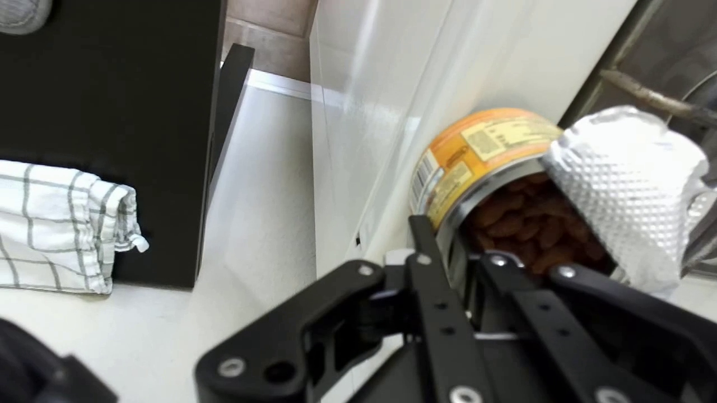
Prompt: Q: distance between the point at <322, 375> and the burner grate at <655, 98>?
[1] 180 millimetres [2] 328 millimetres
Response: [1] 180 millimetres

Prompt: Work out how far the burner grate at <655, 98> is from the camera's viewpoint.
[1] 86 millimetres [2] 124 millimetres [3] 59 millimetres [4] 179 millimetres
Response: [4] 179 millimetres

Prompt: Report the depth value at the foil lid at <627, 185>.
[1] 131 millimetres [2] 90 millimetres
Response: [1] 131 millimetres

Prompt: Guess how far the checked cloth at <50, 229> is from the lens.
[1] 236 millimetres [2] 379 millimetres
Response: [2] 379 millimetres

Prompt: Estimate depth: the can at <493, 151>.
[1] 155 millimetres [2] 381 millimetres [3] 243 millimetres
Response: [1] 155 millimetres

Prompt: From where this photo was taken, how far away is the point at <461, 220>?
[1] 341 millimetres [2] 71 millimetres [3] 156 millimetres
Response: [3] 156 millimetres

